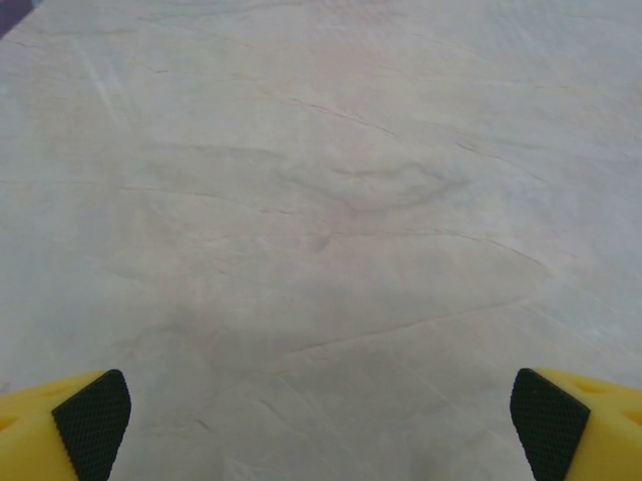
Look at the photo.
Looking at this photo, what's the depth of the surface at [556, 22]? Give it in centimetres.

It's about 29.8 cm away.

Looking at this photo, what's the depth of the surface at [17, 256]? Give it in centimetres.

It's about 17.9 cm away.

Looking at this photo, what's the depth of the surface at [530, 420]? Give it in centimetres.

It's about 8.6 cm away.

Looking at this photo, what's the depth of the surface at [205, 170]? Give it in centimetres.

It's about 20.9 cm away.

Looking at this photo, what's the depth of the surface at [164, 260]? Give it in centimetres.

It's about 17.8 cm away.

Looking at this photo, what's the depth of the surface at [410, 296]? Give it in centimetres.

It's about 16.7 cm away.

